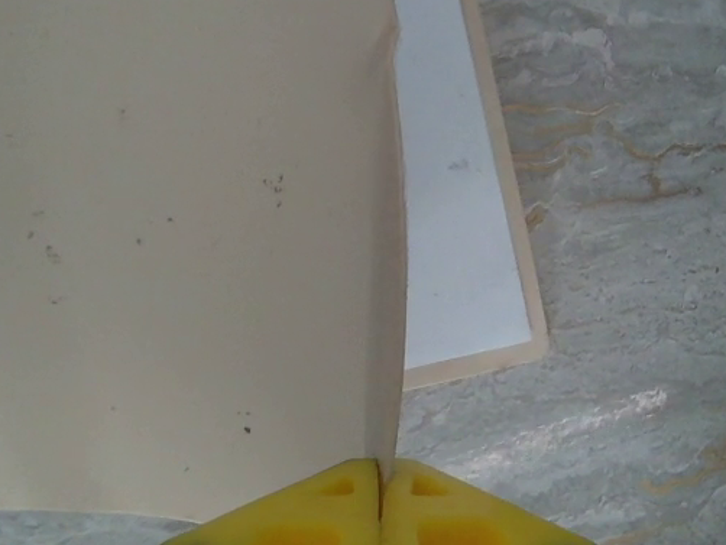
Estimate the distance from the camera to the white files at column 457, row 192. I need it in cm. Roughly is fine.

21 cm

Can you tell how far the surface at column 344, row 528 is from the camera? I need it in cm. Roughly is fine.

7 cm

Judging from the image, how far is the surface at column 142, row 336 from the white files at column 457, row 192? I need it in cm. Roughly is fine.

13 cm

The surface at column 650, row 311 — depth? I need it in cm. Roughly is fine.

21 cm

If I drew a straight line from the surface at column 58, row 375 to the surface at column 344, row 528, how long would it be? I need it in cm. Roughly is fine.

19 cm

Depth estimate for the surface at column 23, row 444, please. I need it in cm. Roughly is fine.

22 cm

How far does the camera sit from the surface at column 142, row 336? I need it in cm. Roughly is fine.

21 cm

